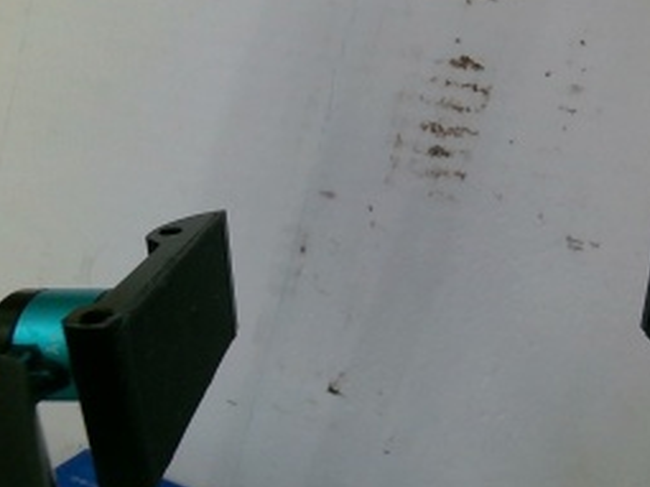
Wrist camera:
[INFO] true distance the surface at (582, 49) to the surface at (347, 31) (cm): 12
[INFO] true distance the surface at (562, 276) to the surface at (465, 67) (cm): 11
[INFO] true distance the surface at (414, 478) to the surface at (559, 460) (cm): 7
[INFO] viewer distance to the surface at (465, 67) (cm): 26
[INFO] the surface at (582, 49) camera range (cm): 25
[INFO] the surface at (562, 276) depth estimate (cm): 26
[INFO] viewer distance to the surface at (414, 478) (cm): 29
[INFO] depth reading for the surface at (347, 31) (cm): 28
